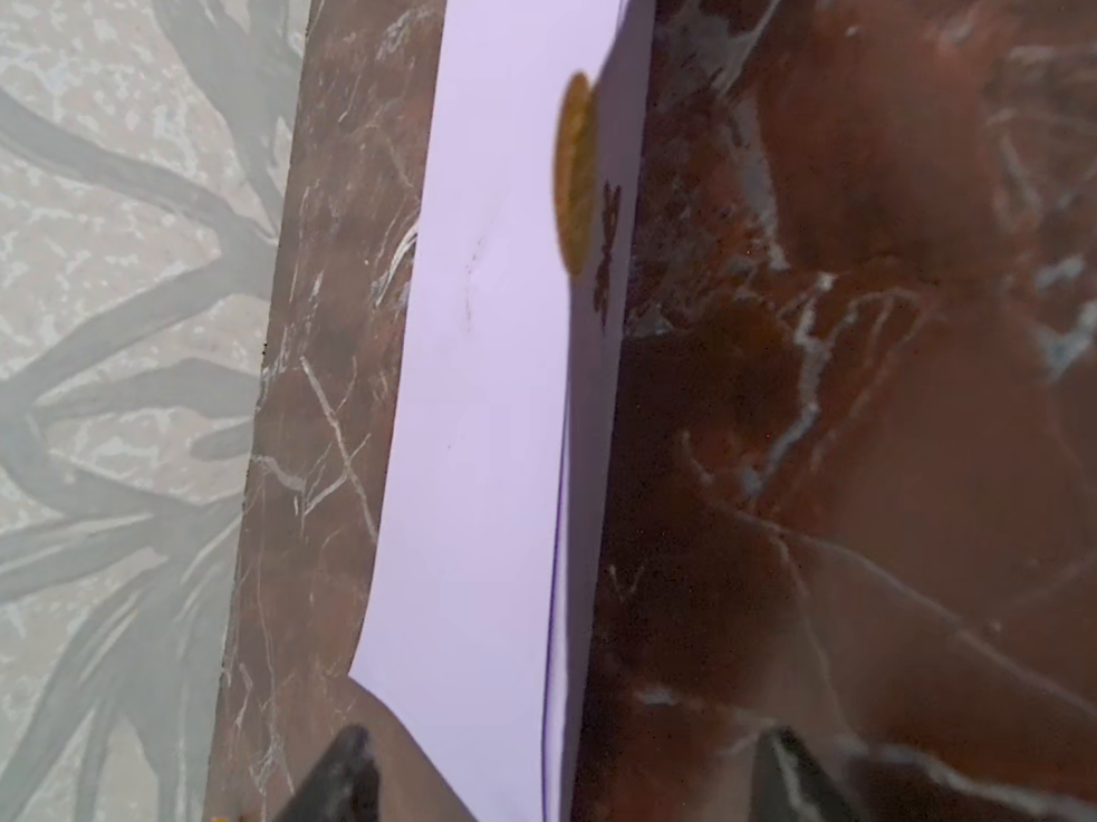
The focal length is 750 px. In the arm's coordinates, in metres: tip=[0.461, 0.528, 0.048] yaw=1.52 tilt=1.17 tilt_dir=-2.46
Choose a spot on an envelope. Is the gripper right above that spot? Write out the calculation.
Envelope: pixel (474, 632)
Where the gripper would land: (744, 732)
Error right in the picture ≈ -0.078 m
Error up in the picture ≈ 0.009 m
Picture right, in the arm's axes = (cos(yaw), sin(yaw)) = (cos(1.52), sin(1.52)) = (0.051, 0.999)
Picture up, in the arm's axes = (-sin(yaw), cos(yaw)) = (-0.999, 0.051)
Move = error right · picture right + error up · picture up = -0.078 · (0.051, 0.999) + 0.009 · (-0.999, 0.051) = (-0.013, -0.077) m
Target = tip + move = (0.461, 0.528) + (-0.013, -0.077) = (0.448, 0.451) m
Distance to move = √((-0.013)² + (-0.077)²) = 0.078 m
Lined up (within 0.02 m)? 0.078 ≥ 0.02, so no
